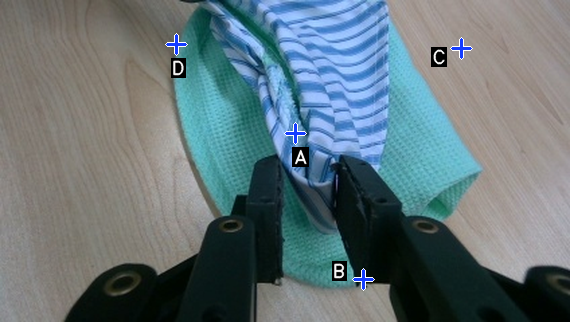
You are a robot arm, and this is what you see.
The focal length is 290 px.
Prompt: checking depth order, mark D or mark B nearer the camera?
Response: Mark B.

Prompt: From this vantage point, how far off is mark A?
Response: Roughly 96 mm.

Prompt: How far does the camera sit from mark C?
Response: Roughly 226 mm.

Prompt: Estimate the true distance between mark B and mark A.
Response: Roughly 48 mm.

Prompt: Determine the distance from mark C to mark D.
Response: Roughly 210 mm.

